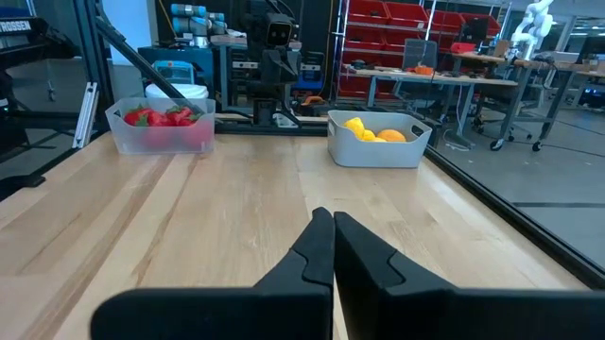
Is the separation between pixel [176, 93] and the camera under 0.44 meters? No.
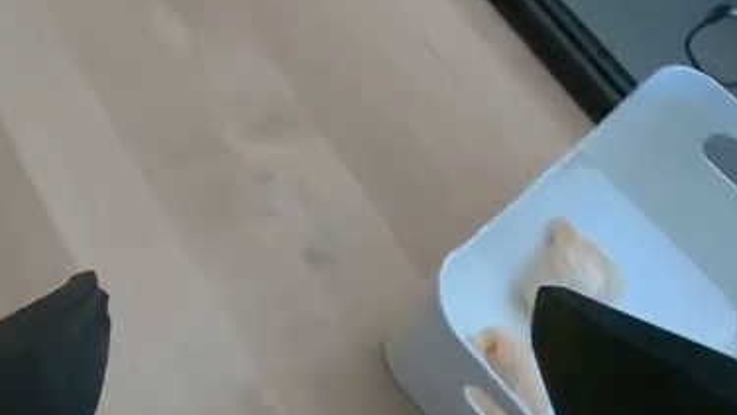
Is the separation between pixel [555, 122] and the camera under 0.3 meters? No.
